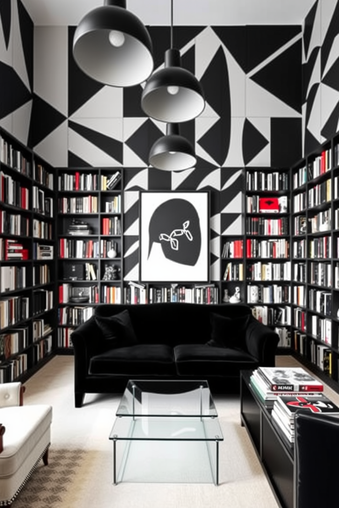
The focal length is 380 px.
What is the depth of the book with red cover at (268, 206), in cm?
543.0
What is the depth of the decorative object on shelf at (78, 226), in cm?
547.7
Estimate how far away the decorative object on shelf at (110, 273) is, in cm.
548.4
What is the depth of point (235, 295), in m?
5.383
